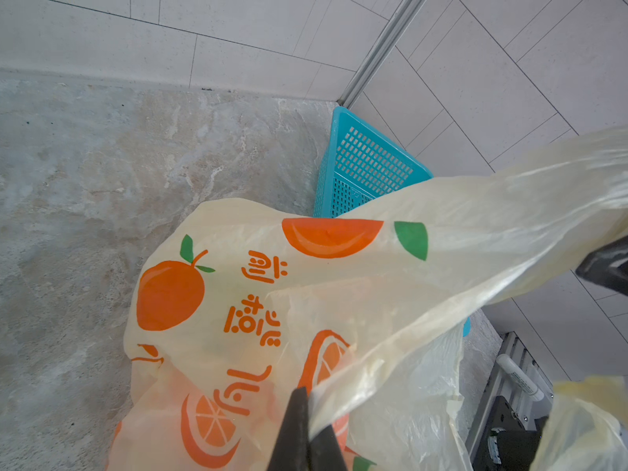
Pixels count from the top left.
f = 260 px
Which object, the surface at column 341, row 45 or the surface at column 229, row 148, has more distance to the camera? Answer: the surface at column 341, row 45
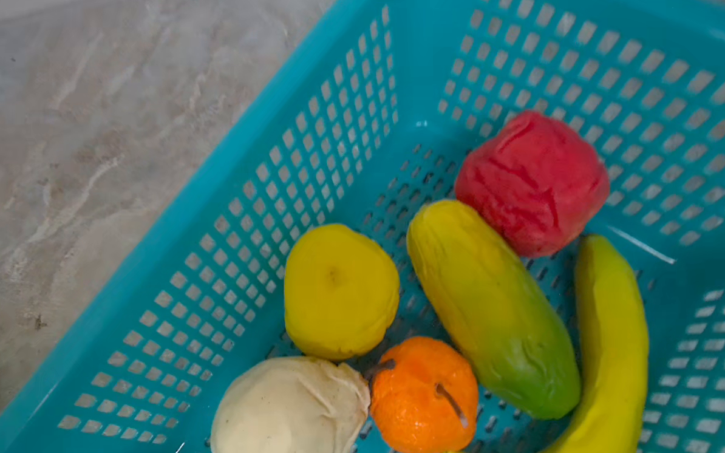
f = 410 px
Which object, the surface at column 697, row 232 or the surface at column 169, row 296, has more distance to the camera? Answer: the surface at column 697, row 232
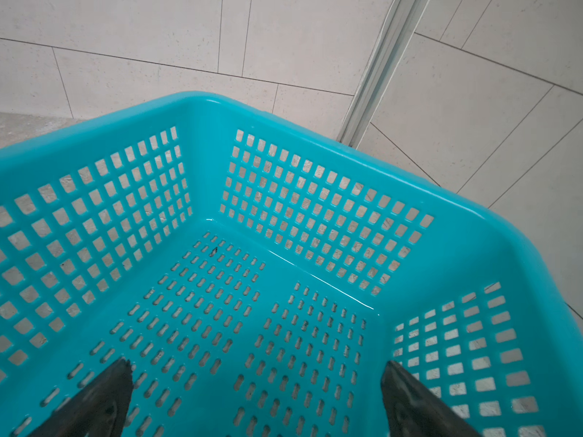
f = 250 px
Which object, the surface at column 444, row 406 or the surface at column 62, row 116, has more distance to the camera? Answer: the surface at column 62, row 116
